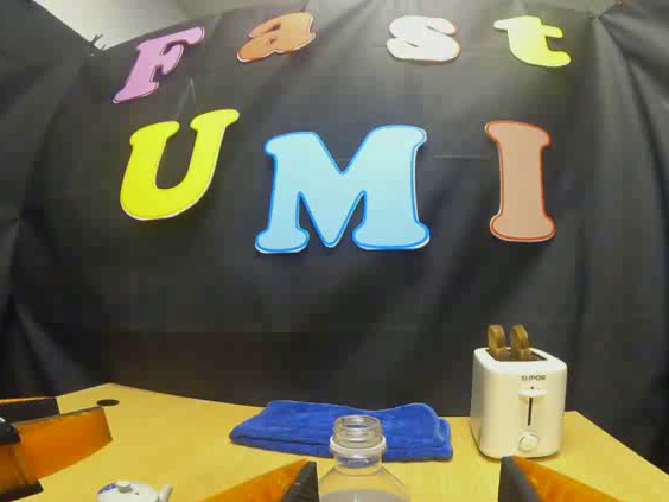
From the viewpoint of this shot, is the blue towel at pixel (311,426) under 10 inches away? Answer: no
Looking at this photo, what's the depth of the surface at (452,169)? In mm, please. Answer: Its depth is about 712 millimetres.
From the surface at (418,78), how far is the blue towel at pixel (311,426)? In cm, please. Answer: Roughly 83.3 centimetres in a straight line.
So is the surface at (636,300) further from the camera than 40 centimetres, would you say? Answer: yes
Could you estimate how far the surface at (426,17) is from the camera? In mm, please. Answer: Looks like 864 millimetres.
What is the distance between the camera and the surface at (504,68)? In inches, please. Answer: Somewhere near 30.0 inches.
